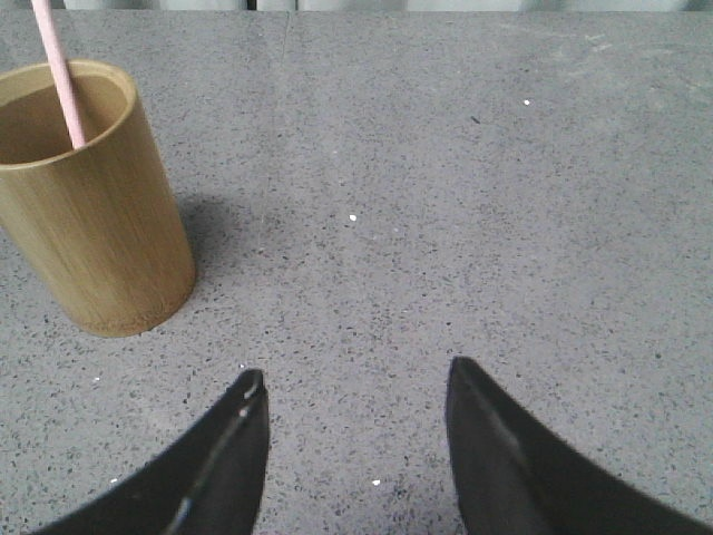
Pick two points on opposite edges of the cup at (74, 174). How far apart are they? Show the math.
Real span: about 14.6 cm
Edge pixels: (38, 65), (129, 334)
Span in the image = sqrt((129 - 38)^2 + (334 - 65)^2) = 284 px
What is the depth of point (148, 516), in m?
0.064
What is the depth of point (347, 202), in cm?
39.4
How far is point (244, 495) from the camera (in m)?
0.090
